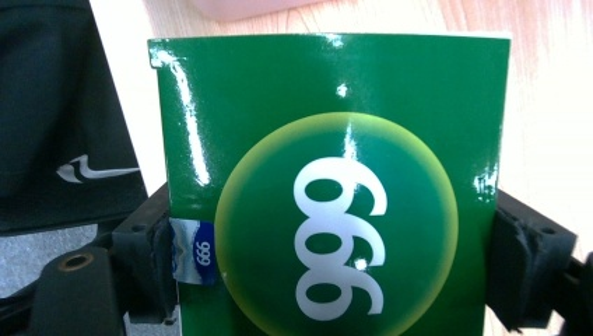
What is the distance between the camera and the carton at (x=336, y=182) in centimetres? Use a full sentence.
Answer:
The range from the camera to the carton at (x=336, y=182) is 6.6 cm.
What is the distance between the camera and pixel (x=589, y=107) in centimetres? Use a full sentence.
Answer:
The range from the camera to pixel (x=589, y=107) is 22.9 cm.
What is the distance between the camera and pixel (x=295, y=234) in centimetres? Use a full sentence.
Answer:
The range from the camera to pixel (x=295, y=234) is 6.8 cm.
What is the distance between the camera and pixel (x=302, y=195) in centimetres? Use a full sentence.
Answer:
The range from the camera to pixel (x=302, y=195) is 6.6 cm.
What is the distance between the camera and pixel (x=16, y=87) in centimetres? Use a full sentence.
Answer:
The range from the camera to pixel (x=16, y=87) is 22.6 cm.
What is the distance between the camera and pixel (x=508, y=146) in centimetres? Use a full sentence.
Answer:
The range from the camera to pixel (x=508, y=146) is 23.0 cm.
How far is pixel (x=508, y=146) located from the carton at (x=336, y=182) in centimetres? Use a full sentence.
Answer:
The actual distance between pixel (x=508, y=146) and the carton at (x=336, y=182) is close to 22.5 cm.
the camera and pixel (x=224, y=216) less than 3 cm apart?
Answer:
no
